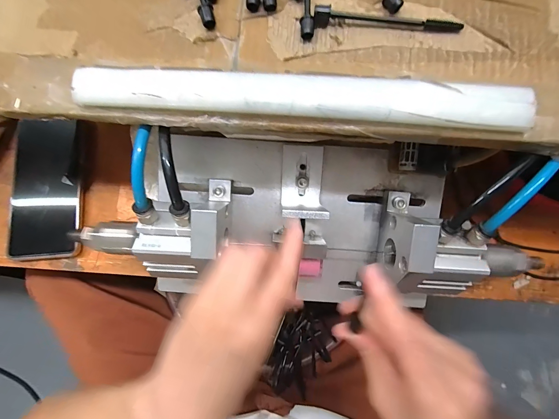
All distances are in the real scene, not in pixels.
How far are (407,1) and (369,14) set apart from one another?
0.029m

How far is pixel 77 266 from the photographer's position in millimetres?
307

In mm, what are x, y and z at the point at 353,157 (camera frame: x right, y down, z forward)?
(71, -49, 266)

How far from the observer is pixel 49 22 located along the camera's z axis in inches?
7.94

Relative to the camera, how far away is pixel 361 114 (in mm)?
176

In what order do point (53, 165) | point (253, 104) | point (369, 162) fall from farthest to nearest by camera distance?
point (53, 165) → point (369, 162) → point (253, 104)

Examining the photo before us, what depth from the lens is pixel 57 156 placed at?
1.321ft

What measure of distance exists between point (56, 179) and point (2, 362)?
1190 mm

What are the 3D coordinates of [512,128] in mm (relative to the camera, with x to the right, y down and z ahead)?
(147, -51, 176)

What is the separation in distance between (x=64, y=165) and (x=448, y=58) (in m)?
0.497

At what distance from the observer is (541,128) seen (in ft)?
0.584

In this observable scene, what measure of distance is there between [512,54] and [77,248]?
42.3 centimetres

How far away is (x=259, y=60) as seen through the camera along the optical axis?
19.3cm

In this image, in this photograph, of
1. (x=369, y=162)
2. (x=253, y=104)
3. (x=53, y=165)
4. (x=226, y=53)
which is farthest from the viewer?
(x=53, y=165)

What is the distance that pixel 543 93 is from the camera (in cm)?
18.2

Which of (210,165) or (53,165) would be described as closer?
(210,165)

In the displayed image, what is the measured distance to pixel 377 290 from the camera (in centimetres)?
16.6

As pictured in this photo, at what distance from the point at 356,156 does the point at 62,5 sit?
26.0 cm

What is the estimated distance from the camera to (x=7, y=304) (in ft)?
3.611

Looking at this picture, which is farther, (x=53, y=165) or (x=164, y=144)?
(x=53, y=165)

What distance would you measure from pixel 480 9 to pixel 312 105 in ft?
0.462

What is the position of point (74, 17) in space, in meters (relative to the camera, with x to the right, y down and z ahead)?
(-0.149, -0.139, 0.202)

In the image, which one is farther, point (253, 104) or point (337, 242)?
point (337, 242)
